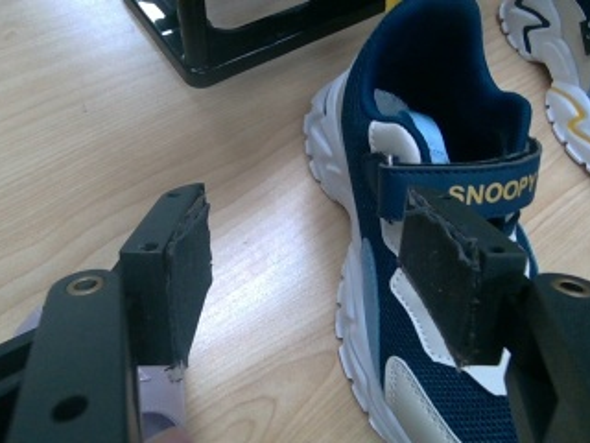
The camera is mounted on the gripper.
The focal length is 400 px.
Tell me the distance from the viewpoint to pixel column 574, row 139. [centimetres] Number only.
27.0
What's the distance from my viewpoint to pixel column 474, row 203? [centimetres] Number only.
14.3
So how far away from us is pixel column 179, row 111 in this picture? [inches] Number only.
10.1
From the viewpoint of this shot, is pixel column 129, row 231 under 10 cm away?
No
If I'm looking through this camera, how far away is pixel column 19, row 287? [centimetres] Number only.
19.6
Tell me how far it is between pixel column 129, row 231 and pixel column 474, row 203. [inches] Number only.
6.7
